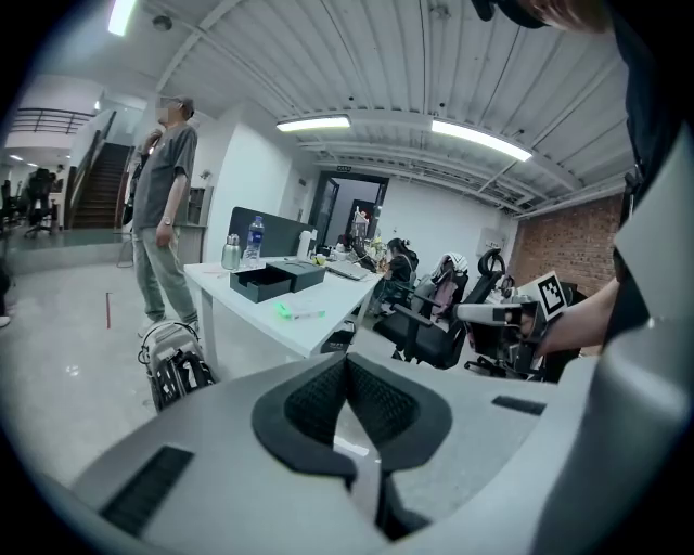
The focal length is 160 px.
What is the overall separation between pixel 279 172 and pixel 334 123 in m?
1.70

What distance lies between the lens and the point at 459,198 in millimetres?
3123

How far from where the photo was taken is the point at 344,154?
10.586 ft

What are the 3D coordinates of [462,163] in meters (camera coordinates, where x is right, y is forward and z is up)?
(1.939, 2.095, 1.887)

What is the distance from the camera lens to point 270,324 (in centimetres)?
34.2

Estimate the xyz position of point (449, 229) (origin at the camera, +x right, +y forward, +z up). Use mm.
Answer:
(2318, 3291, 1038)

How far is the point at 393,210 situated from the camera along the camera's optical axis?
3.66 metres

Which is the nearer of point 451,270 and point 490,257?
point 490,257

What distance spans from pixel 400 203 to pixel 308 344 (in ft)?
13.03

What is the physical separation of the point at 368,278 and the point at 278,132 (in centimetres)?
325.5

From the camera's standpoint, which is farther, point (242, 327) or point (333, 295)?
point (242, 327)

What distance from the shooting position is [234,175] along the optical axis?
6.645 feet

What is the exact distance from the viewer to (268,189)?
9.120 feet

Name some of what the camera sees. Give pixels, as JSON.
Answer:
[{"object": "open box", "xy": [271, 279]}]

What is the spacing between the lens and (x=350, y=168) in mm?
3286

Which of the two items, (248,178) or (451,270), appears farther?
(248,178)

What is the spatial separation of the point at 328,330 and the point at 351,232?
146.4cm

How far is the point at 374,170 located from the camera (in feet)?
11.78
